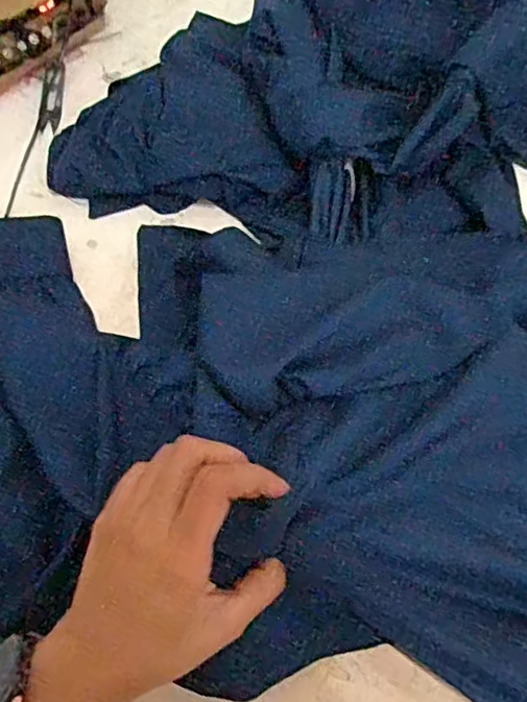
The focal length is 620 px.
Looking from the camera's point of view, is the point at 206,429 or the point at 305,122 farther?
the point at 305,122

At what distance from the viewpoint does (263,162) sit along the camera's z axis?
1.832ft

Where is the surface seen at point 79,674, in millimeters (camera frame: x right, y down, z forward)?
(-87, 153, 296)

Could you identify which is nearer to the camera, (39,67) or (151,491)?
(151,491)

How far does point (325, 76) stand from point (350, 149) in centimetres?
7.3

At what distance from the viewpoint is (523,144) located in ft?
1.991

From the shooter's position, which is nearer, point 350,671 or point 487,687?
point 487,687

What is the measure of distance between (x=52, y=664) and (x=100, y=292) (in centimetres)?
30.3

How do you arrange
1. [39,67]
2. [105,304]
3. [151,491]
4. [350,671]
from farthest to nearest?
1. [39,67]
2. [105,304]
3. [350,671]
4. [151,491]

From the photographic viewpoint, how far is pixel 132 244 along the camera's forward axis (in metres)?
0.555

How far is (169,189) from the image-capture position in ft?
1.873

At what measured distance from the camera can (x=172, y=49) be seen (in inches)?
24.01

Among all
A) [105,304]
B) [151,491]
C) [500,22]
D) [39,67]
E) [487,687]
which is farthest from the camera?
[39,67]

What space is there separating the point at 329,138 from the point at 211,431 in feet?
0.968

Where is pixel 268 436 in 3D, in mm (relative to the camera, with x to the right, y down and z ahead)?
(3, 54, 397)

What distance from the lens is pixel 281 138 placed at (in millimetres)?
554

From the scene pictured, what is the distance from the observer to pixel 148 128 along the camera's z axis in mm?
571

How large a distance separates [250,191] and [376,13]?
0.208m

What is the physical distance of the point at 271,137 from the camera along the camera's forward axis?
557mm

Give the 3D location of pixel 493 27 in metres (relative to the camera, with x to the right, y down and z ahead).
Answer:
(0.211, -0.299, 0.582)

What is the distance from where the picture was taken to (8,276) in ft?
1.522

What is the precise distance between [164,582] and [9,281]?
277 mm

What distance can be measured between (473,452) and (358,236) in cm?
21.3
